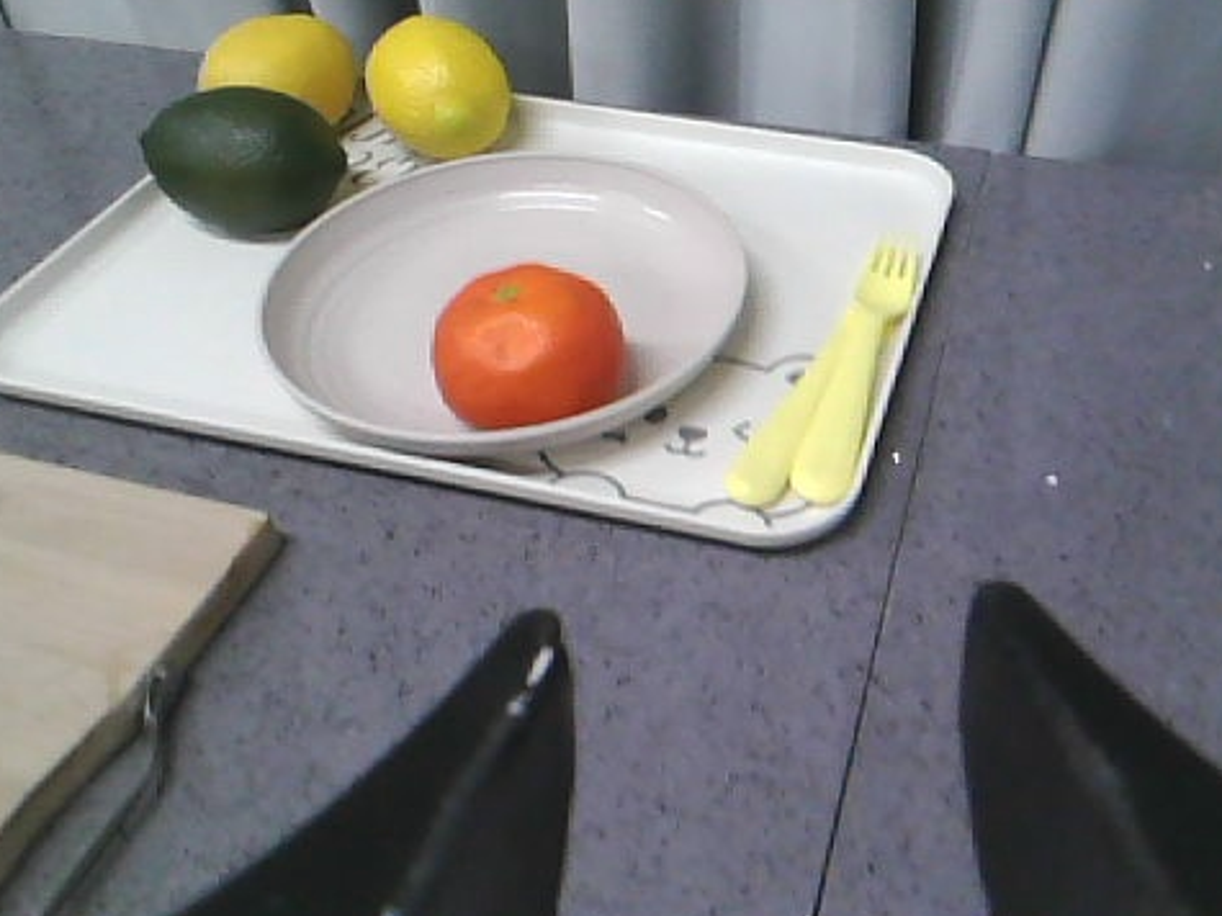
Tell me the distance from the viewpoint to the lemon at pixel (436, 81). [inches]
The lemon at pixel (436, 81) sits about 23.7 inches away.

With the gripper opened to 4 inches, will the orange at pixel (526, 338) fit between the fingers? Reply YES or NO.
YES

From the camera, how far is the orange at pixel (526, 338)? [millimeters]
Somewhere near 450 millimeters.

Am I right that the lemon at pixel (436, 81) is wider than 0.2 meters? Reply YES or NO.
NO

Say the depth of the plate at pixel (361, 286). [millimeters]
I'd say 565 millimeters.

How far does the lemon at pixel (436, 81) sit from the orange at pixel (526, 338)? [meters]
Approximately 0.208 meters.

